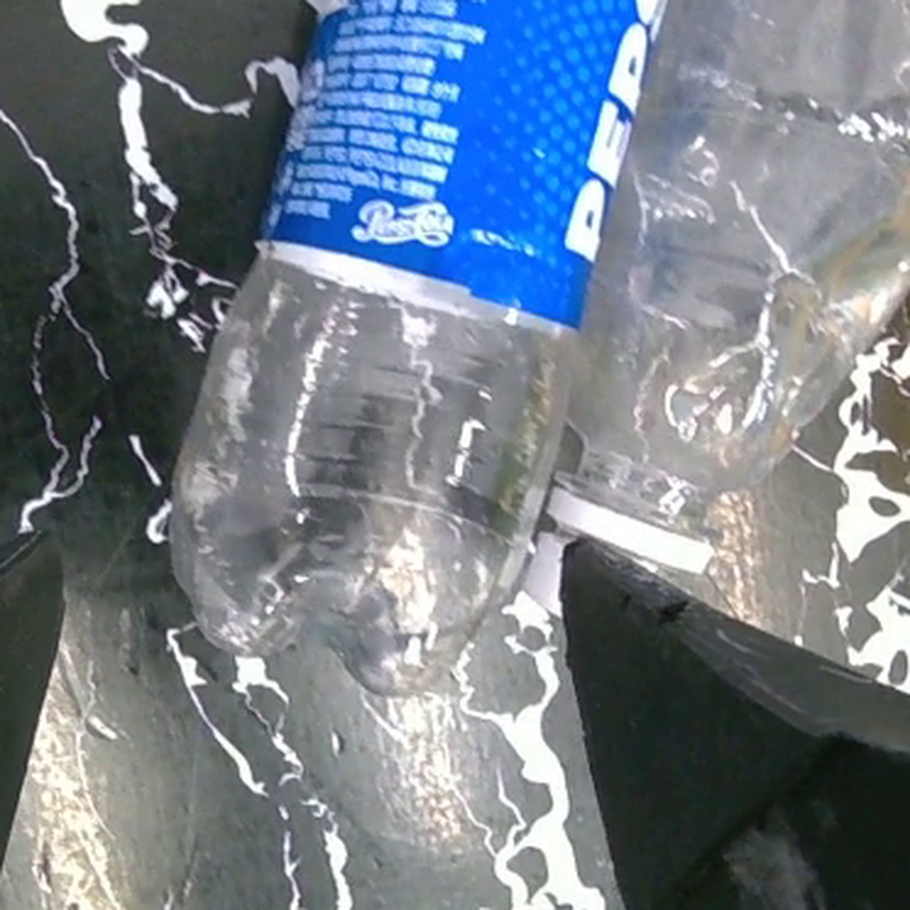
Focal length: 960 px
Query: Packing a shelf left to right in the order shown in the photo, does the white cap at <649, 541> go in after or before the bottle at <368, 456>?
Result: after
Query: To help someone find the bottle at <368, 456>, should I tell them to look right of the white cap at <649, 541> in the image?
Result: no
